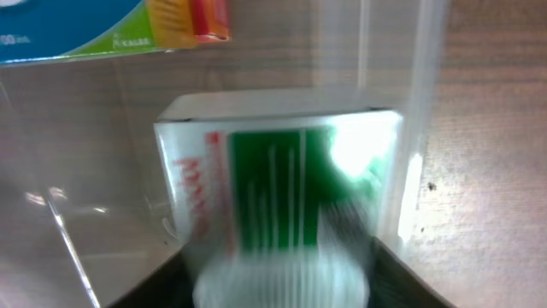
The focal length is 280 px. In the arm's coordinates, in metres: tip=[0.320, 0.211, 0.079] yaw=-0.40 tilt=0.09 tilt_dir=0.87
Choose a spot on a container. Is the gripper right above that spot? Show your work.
Container: pixel (88, 228)
Spot straight below the gripper: (268, 160)
Gap right in the picture ≈ -0.126 m
Gap up in the picture ≈ -0.049 m
Picture right, in the arm's axes = (cos(yaw), sin(yaw)) = (cos(-0.40), sin(-0.40)) = (0.921, -0.389)
Picture up, in the arm's axes = (-sin(yaw), cos(yaw)) = (0.389, 0.921)
Move = gap right × picture right + gap up × picture up = -0.126 × (0.921, -0.389) + (-0.049) × (0.389, 0.921) = (-0.135, 0.004) m
Goal = tip + move = (0.320, 0.211) + (-0.135, 0.004) = (0.185, 0.215) m
Length of the move = √((-0.135)² + 0.004²) = 0.135 m
Lined up (within 0.02 m)? 0.135 ≥ 0.02, so no
